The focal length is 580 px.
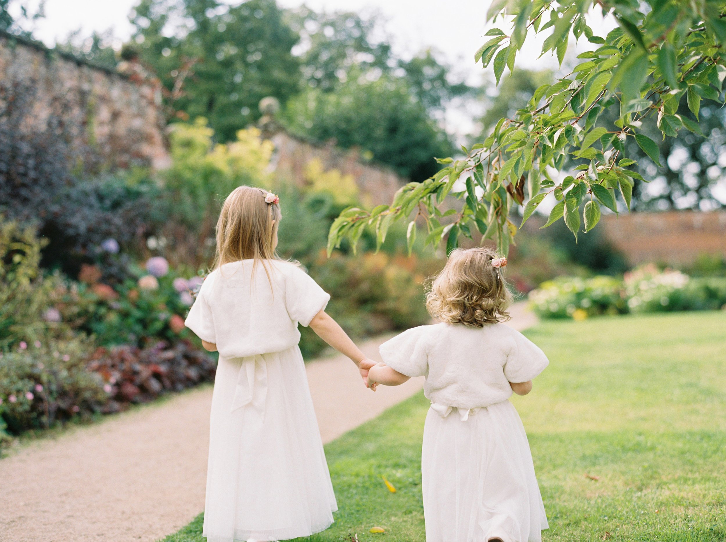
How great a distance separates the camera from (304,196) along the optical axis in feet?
36.2

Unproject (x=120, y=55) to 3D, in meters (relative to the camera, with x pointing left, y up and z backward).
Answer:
(3.96, 3.52, -9.54)

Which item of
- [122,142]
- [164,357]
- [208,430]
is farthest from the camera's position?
[122,142]

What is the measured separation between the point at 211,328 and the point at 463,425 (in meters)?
1.08

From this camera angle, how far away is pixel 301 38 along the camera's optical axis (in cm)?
2838

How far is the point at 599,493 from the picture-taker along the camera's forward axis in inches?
114

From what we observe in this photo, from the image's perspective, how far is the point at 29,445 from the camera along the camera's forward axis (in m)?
3.91

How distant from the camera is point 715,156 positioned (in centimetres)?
2392

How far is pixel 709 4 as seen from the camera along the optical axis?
115 cm

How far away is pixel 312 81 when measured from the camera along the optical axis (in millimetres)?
27891

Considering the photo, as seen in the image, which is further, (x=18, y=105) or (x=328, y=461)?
(x=18, y=105)

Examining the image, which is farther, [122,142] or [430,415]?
[122,142]

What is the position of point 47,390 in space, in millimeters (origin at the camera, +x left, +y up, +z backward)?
(2303, -874, -4262)

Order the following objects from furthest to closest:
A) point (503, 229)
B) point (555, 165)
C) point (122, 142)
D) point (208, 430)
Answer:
point (122, 142), point (208, 430), point (503, 229), point (555, 165)

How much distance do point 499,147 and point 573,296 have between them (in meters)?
9.63

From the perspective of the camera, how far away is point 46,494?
3113mm

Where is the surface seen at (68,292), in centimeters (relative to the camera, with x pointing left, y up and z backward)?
(278, -21, -552)

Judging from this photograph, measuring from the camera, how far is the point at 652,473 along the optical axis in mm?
3080

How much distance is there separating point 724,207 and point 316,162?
21264 millimetres

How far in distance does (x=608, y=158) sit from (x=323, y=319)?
48.1 inches

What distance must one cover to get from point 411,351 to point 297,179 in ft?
32.6

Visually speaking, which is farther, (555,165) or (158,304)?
(158,304)

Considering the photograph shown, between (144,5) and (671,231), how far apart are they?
22.0m
